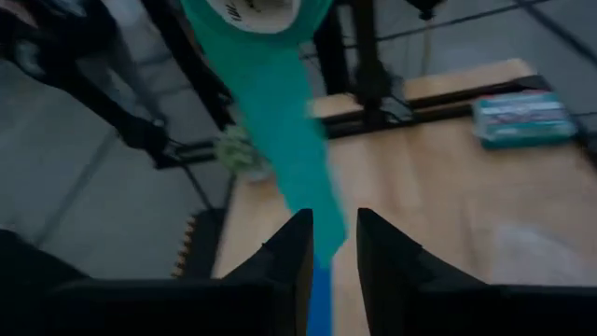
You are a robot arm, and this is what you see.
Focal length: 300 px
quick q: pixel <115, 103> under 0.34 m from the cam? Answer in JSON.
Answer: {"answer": false}
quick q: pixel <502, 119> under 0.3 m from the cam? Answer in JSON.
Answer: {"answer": false}
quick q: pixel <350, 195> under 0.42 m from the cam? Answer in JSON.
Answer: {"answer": false}
